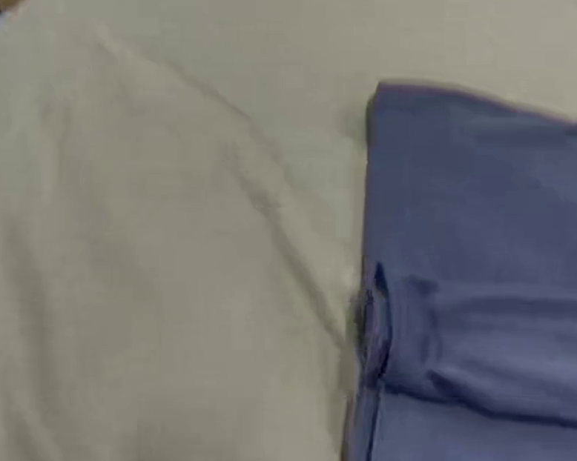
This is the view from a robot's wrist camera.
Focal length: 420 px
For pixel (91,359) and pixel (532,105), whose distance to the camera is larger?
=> Pixel (532,105)
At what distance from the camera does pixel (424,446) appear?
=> 12.8 centimetres
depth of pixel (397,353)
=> 15.1 centimetres
